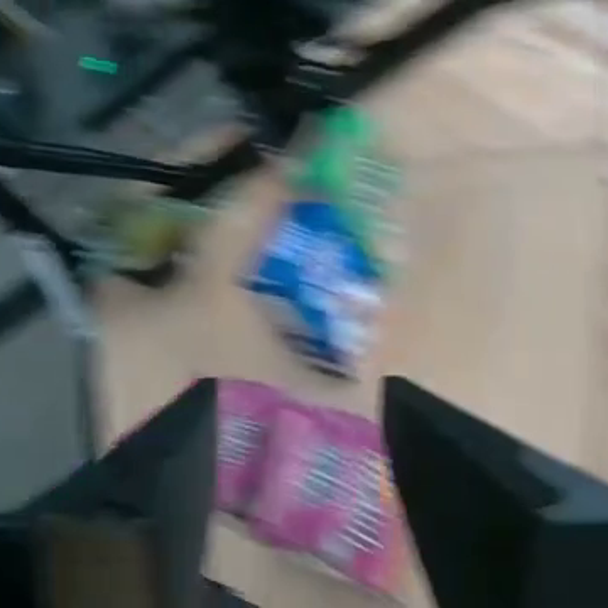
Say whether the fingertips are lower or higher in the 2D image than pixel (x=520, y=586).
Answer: higher
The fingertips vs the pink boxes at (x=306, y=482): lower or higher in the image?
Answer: higher
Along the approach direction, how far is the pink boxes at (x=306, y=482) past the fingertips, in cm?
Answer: 11.5 cm
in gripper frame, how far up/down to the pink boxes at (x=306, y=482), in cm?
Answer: down 11.2 cm
